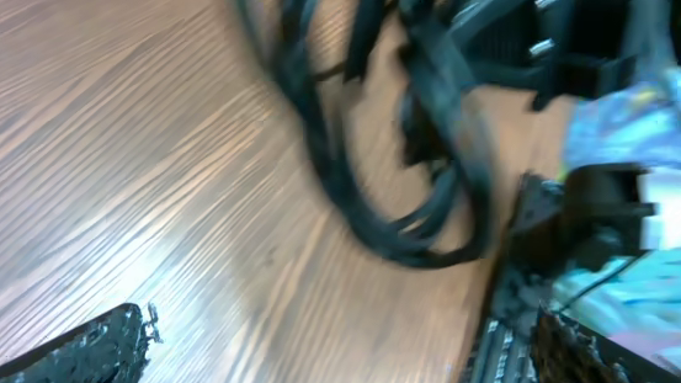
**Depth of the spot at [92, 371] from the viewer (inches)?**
Roughly 3.0 in from the viewpoint.

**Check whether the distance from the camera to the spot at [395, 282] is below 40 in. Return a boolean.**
True

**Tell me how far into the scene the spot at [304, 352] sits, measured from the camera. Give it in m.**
I'd say 0.354 m.

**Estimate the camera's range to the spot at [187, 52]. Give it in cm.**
The depth is 46.8 cm.

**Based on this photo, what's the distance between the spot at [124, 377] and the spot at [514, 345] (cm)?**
Looks like 41.2 cm.

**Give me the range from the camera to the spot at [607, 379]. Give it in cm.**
It's roughly 7.0 cm from the lens.

